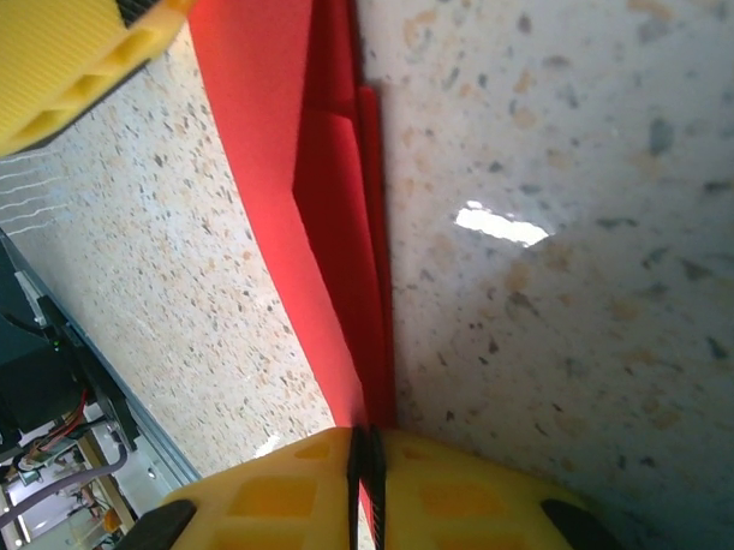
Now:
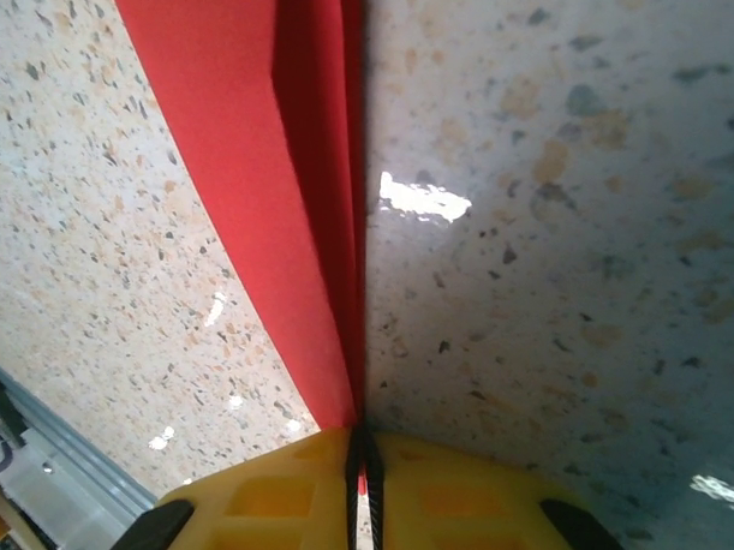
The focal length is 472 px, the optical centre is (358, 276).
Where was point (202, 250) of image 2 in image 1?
[269, 308]
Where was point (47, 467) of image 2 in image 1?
[151, 472]
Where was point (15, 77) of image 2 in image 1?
[147, 163]
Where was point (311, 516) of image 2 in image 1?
on the gripper
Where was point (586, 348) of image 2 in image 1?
[560, 435]
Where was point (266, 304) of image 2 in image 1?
[313, 360]
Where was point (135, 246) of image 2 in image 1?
[222, 298]
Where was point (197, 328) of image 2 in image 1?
[265, 371]
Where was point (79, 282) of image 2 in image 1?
[182, 320]
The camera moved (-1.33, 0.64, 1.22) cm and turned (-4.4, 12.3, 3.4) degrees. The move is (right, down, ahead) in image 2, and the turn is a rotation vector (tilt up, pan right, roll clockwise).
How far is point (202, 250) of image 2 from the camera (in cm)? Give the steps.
In image 1: (269, 308)
Lens distortion: small
With the camera's turn undone = (269, 308) rotated by (4.4, -12.3, -3.4) degrees = (159, 281)
Shift in x = 159 - 202 = -43 px
Pixels from centre = 159 - 358 = -199 px
Depth = (focal length · move right - pixels from centre · move ahead) / shift = (472 · (-1.33) - (-199) · 1.22) / (-43) = (-627.76 - (-242.78)) / (-43) = -384.98 / (-43) = 9.0 cm
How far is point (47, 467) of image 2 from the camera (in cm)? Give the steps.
In image 1: (151, 472)
Lens distortion: small
With the camera's turn undone = (151, 472) rotated by (4.4, -12.3, -3.4) degrees = (38, 468)
Shift in x = 38 - 47 = -9 px, too small to triangulate
Depth ≈ 33.6 cm
